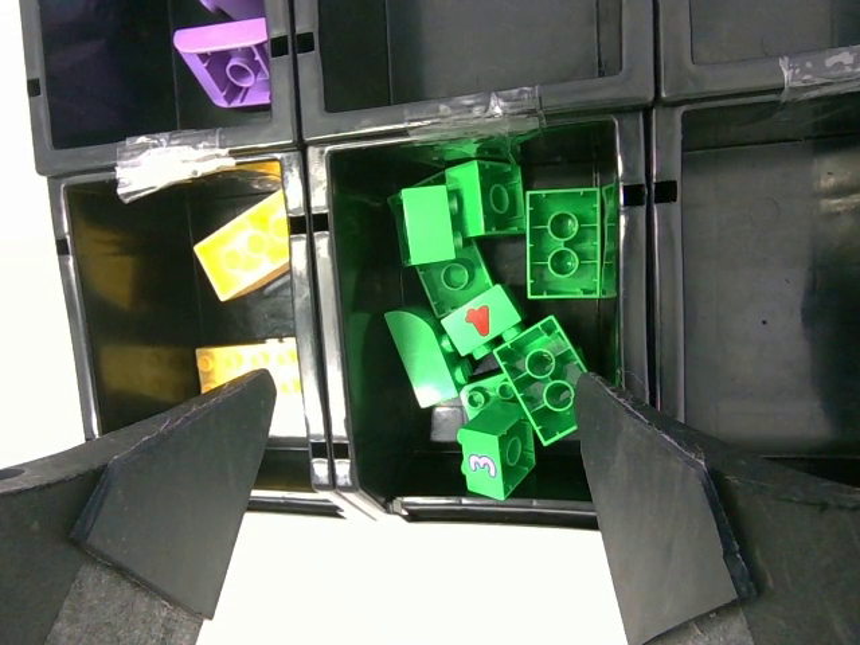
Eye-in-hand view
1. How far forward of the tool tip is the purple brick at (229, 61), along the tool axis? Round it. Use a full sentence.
Ignoring sideways offset, the purple brick at (229, 61) is ahead of the fingertips along the approach axis by 17 cm.
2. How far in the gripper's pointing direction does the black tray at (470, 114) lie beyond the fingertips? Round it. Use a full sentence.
Along the gripper's pointing direction, the black tray at (470, 114) lies ahead of the fingertips by 8 cm.
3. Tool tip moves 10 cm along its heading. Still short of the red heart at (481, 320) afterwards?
No.
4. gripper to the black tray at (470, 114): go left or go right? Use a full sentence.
With the gripper as reference, the black tray at (470, 114) sits to the right.
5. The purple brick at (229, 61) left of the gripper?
Yes.
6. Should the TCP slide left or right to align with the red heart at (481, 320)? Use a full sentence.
In this image, the red heart at (481, 320) sits on the gripper's right.
